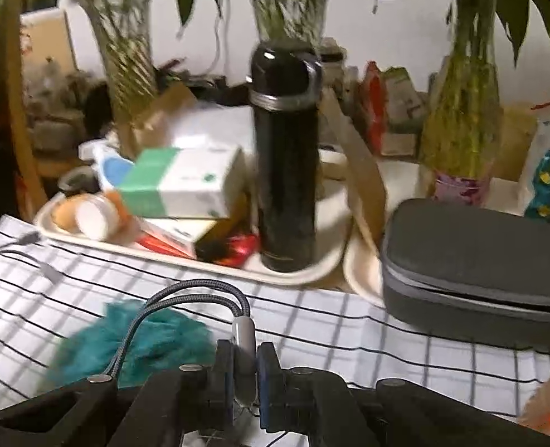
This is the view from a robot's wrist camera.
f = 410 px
Camera-to-surface at (238, 243) range?
48.7cm.
Camera-to-surface at (421, 406) range?
7.7cm.
Camera-to-surface at (213, 98) range?
79.6cm.
Camera-to-surface at (281, 59) range?
33.4cm.
Camera-to-surface at (18, 230) range?
54.0cm.
Camera-to-surface at (304, 287) range?
44.4cm.
